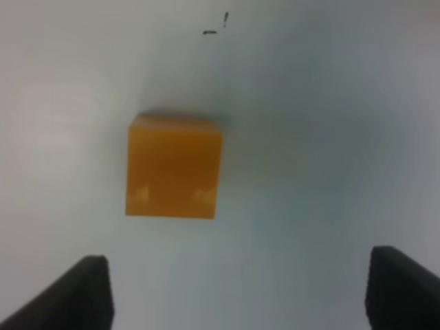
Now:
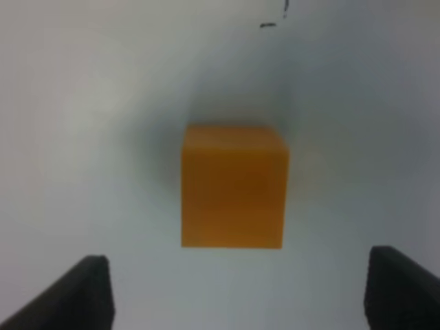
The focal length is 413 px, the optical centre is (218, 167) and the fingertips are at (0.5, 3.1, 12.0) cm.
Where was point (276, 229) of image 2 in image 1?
[209, 201]
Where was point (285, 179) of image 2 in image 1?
[217, 157]
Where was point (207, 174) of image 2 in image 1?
[150, 151]
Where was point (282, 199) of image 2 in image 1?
[214, 175]
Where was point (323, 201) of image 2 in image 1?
[254, 187]
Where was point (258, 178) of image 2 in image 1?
[195, 156]
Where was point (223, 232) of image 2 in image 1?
[163, 202]
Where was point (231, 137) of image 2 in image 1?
[174, 124]
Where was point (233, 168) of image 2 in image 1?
[173, 146]
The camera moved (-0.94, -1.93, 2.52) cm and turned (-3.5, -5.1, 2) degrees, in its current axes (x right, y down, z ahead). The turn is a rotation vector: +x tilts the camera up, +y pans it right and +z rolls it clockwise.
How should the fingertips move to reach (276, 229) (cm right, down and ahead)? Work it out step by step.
Same point in image 1: (209, 201)
Lens distortion: small
Without the rotation = (209, 201) rotated by (3.5, 5.1, -2) degrees = (247, 175)
Parallax in y = 175 - 229 = -54 px
Pixels from centre = 175 - 167 = 8 px
Depth = (focal length * move down - pixels from centre * move ahead) / parallax = (413 * (-1.93) - 8 * 2.52) / (-54) = (-797.09 - 20.16) / (-54) = -817.25 / (-54) = 15.1 cm
Right of the camera = (x - centre x) * depth / focal length = (276 - 218) * 15.1 / 413 = 2.1 cm
Down from the camera = (y - centre y) * depth / focal length = (229 - 167) * 15.1 / 413 = 2.3 cm
Offset = (right, down, depth) - fingertips = (2.1, 2.3, 15.1) - (0.5, 3.1, 12.0) = (1.6, -0.8, 3.1) cm
Would closing now pinch that exact spot? no
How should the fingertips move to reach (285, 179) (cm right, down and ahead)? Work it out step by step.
Same point in image 1: (217, 157)
Lens distortion: small
Without the rotation = (217, 157) rotated by (3.5, 5.1, -2) degrees = (253, 131)
Parallax in y = 131 - 179 = -48 px
Pixels from centre = 131 - 167 = -36 px
Depth = (focal length * move down - pixels from centre * move ahead) / parallax = (413 * (-1.93) - (-36) * 2.52) / (-48) = (-797.09 - (-90.72)) / (-48) = -706.37 / (-48) = 14.7 cm
Right of the camera = (x - centre x) * depth / focal length = (285 - 218) * 14.7 / 413 = 2.4 cm
Down from the camera = (y - centre y) * depth / focal length = (179 - 167) * 14.7 / 413 = 0.4 cm
Offset = (right, down, depth) - fingertips = (2.4, 0.4, 14.7) - (0.5, 3.1, 12.0) = (1.9, -2.7, 2.7) cm
Would closing now pinch that exact spot? no
